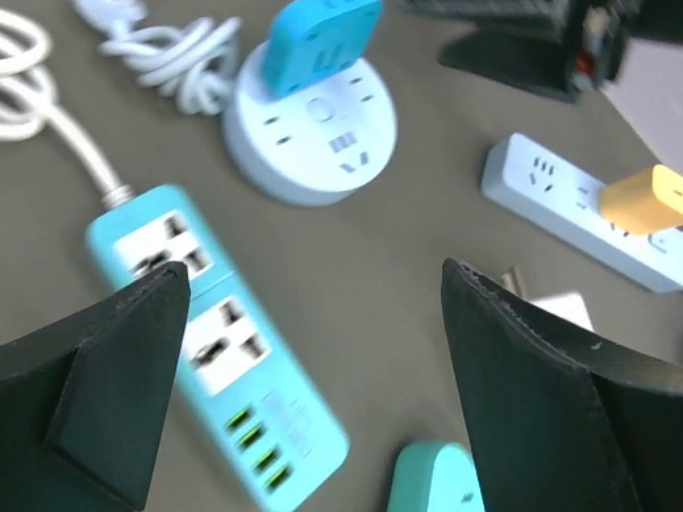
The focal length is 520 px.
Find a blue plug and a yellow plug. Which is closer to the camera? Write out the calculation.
Blue plug: pixel (321, 32), depth ≈ 24.8 cm
Yellow plug: pixel (654, 200), depth ≈ 32.2 cm
Depths: 24.8 < 32.2
Closer: blue plug
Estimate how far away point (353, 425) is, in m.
0.277
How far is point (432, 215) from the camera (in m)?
0.339
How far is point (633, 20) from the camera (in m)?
0.221
